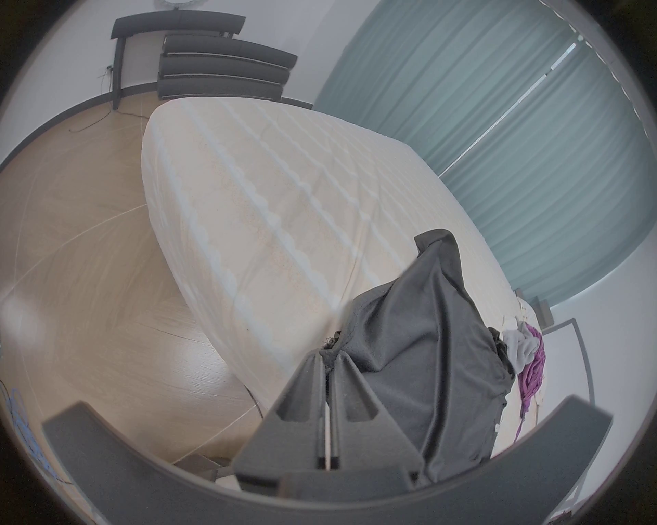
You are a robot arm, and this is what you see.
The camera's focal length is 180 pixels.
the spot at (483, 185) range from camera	43 inches
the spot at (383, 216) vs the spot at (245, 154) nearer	the spot at (245, 154)
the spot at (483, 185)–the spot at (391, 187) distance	54 inches
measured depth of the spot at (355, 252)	9 inches
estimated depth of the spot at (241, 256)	6 inches
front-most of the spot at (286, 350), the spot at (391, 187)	the spot at (286, 350)
